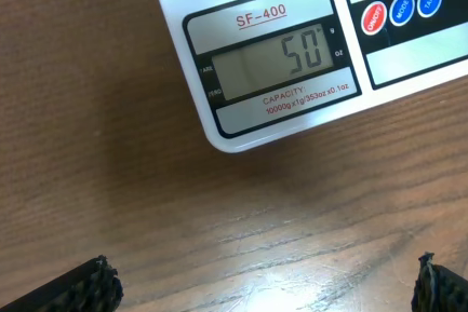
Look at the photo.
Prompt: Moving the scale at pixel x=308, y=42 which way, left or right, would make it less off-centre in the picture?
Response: left

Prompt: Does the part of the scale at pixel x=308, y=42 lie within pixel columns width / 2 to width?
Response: yes

